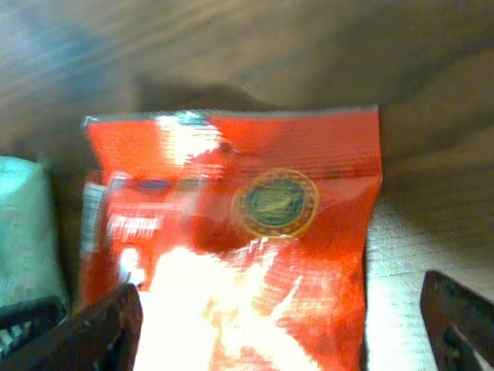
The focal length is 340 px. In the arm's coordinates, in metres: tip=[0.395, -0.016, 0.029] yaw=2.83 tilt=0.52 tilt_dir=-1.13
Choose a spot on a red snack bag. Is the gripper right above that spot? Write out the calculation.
Red snack bag: pixel (240, 192)
Spot straight below the gripper: (290, 287)
Gap right in the picture ~ -0.021 m
Gap up in the picture ~ 0.031 m
Picture right, in the arm's axes = (cos(yaw), sin(yaw)) = (cos(2.83), sin(2.83)) = (-0.952, 0.307)
Picture up, in the arm's axes = (-sin(yaw), cos(yaw)) = (-0.307, -0.952)
Move = gap right * picture right + gap up * picture up = -0.021 * (-0.952, 0.307) + 0.031 * (-0.307, -0.952) = (0.010, -0.036) m
Goal = tip + move = (0.395, -0.016) + (0.010, -0.036) = (0.405, -0.052) m
Length of the move = sqrt(0.010**2 + (-0.036)**2) = 0.037 m
Lined up (within 0.02 m)? 0.037 >= 0.02, so no
